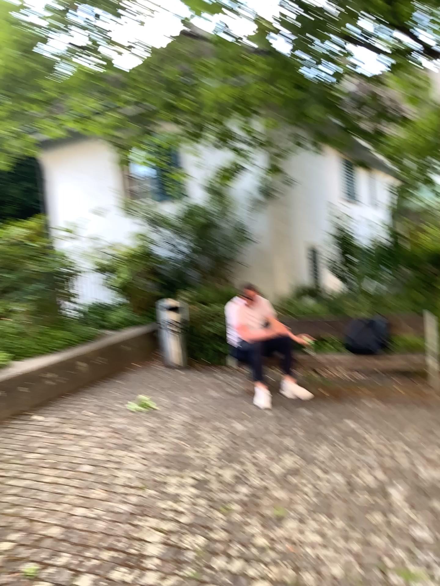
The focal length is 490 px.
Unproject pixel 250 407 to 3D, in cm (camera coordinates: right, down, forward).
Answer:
(26, 103, 413)

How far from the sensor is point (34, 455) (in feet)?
11.3

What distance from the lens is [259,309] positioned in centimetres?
484

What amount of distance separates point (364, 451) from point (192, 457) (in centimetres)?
111

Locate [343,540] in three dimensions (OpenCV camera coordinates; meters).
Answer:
(0.56, 1.14, 2.19)

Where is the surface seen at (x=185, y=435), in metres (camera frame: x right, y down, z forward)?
(-0.25, 1.10, 3.62)

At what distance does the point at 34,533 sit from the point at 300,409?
219 centimetres

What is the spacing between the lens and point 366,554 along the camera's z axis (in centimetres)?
208

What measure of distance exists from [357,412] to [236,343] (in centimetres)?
138

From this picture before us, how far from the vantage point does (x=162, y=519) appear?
97.9 inches

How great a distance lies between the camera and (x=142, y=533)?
93.7 inches

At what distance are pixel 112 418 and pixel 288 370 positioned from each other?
1.78 meters

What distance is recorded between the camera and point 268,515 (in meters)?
2.44

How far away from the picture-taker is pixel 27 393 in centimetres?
475

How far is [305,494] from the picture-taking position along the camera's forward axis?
2.61 metres

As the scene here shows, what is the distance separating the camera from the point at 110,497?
277 centimetres
